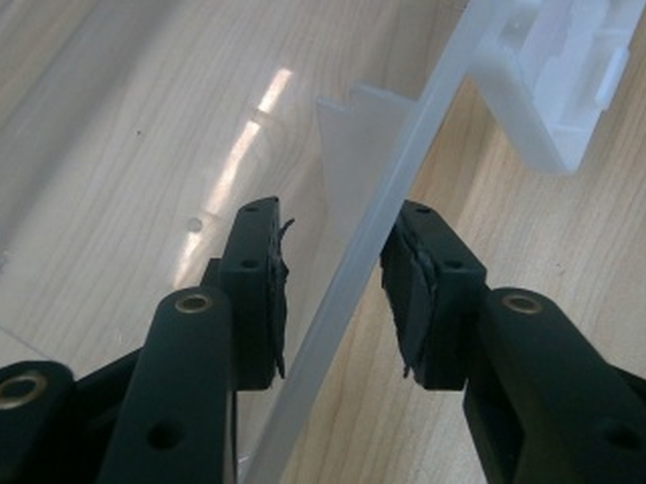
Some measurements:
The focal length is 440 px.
Point (x=309, y=297): how much farther than point (x=548, y=142)? A rough figure will do. Answer in a sentence.

The camera's distance to point (x=309, y=297) is greater than its distance to point (x=548, y=142) by 0.05 m.

Work out whether point (x=525, y=43) or point (x=360, y=321) is the more distant one. Answer in a sentence.

Looking at point (x=525, y=43) and point (x=360, y=321), the one further back is point (x=360, y=321).

Report the point-to-point distance between point (x=309, y=297) and point (x=525, y=43). A rough figure will do. Answer in a sentence.

A straight line from point (x=309, y=297) to point (x=525, y=43) would be 0.11 m long.

Farther one, point (x=531, y=55) or point (x=249, y=424)? Answer in a sentence.

Of point (x=531, y=55) and point (x=249, y=424), the more distant from the viewpoint is point (x=249, y=424).

Range to point (x=503, y=222)? A rough figure will do. Answer in a sentence.

The distance between the camera and point (x=503, y=222) comes out to 0.17 m.

What's the straight distance from point (x=360, y=321) over to point (x=548, y=142)? A rough figure will do. Answer in a sentence.

The actual distance between point (x=360, y=321) and point (x=548, y=142) is close to 0.09 m.

